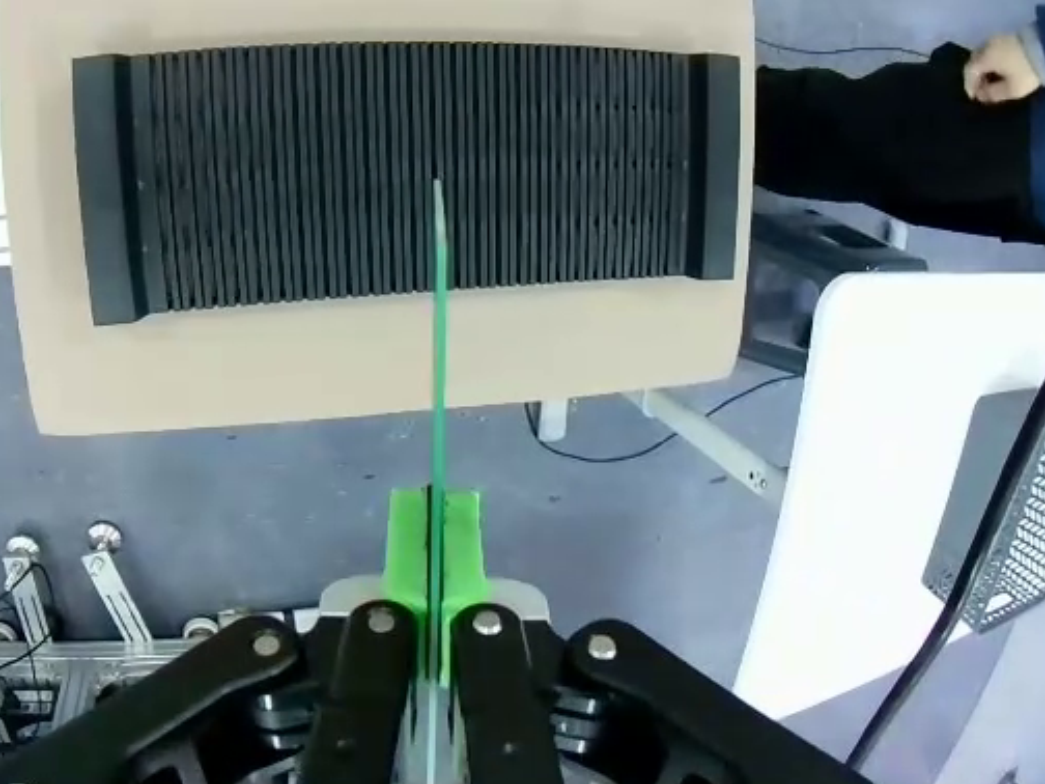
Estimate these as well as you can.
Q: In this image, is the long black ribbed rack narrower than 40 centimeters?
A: yep
